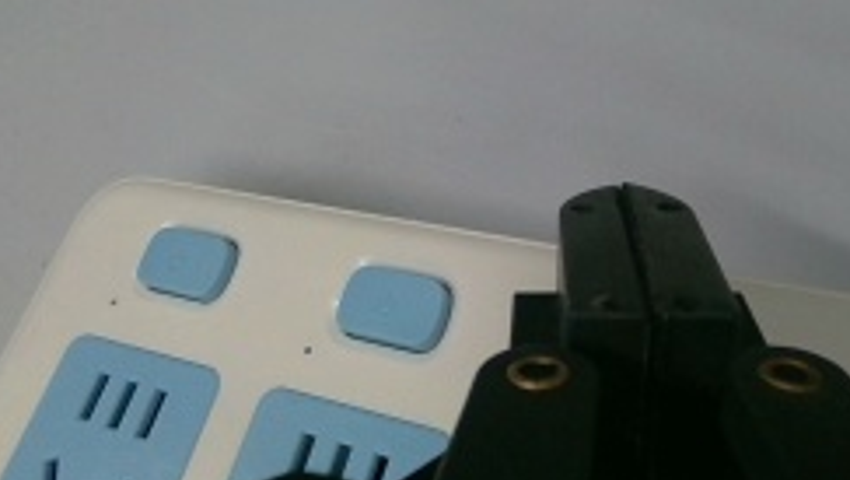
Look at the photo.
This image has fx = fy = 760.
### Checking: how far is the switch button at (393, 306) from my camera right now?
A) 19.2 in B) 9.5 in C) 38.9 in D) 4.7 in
D)

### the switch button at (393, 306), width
0.4 in

